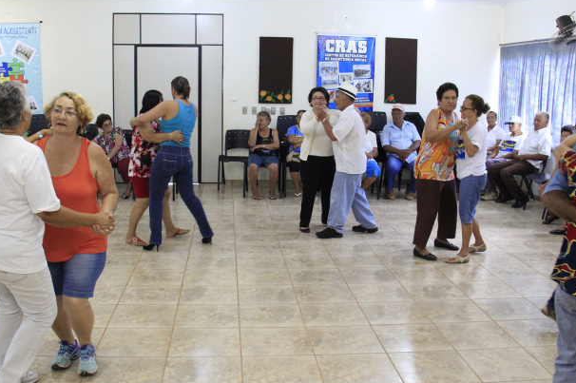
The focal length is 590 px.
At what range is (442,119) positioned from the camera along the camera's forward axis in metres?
4.99

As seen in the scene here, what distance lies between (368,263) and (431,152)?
110 cm

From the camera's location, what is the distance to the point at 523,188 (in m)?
8.61

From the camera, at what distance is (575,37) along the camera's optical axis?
7.56 meters

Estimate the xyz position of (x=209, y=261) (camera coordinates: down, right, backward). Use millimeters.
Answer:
(608, -679, -5072)

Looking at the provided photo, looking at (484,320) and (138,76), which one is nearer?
(484,320)

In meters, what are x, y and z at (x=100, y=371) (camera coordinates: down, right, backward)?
(0.93, -0.97, -3.02)

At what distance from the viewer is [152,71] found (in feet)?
30.1

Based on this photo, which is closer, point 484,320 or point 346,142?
point 484,320

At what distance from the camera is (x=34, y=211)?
7.77ft

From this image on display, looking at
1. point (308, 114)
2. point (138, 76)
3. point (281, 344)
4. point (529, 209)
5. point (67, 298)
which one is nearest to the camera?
point (67, 298)

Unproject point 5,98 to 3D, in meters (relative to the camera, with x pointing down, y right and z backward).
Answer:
(-0.38, -1.15, -2.36)

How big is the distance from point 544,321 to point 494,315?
302mm

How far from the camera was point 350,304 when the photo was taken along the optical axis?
4087mm

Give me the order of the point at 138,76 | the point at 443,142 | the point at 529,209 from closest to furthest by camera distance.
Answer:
the point at 443,142, the point at 529,209, the point at 138,76

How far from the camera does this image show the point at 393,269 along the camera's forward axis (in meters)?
4.94

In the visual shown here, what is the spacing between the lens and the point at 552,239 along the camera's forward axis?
616 cm

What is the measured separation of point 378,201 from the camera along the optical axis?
8.18 metres

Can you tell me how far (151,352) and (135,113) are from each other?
6.49m

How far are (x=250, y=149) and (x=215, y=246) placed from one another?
3.26 m

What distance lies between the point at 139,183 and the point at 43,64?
4879 millimetres

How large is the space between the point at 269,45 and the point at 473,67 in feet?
11.1
